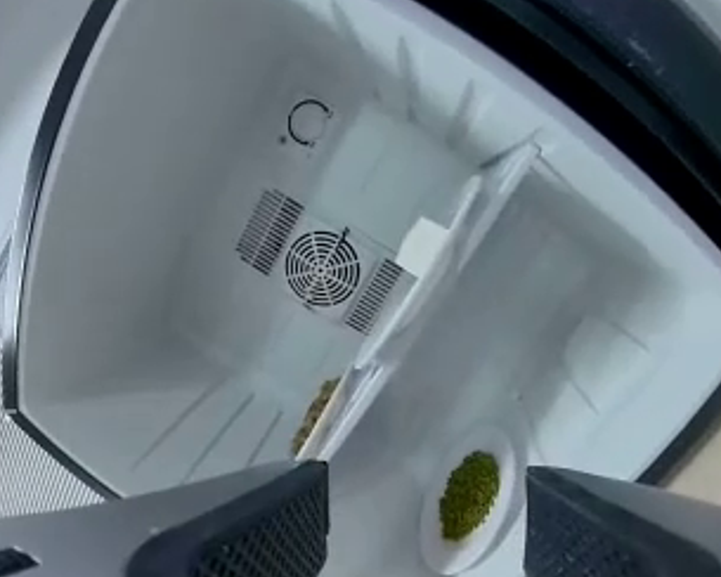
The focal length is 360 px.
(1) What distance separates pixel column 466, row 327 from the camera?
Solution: About 36.9 cm
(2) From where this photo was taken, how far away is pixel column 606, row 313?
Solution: About 27.2 cm
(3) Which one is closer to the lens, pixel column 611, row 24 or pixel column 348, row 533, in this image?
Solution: Pixel column 611, row 24
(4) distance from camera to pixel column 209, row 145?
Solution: About 30.9 cm
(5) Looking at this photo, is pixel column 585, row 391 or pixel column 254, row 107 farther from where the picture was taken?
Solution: Pixel column 254, row 107
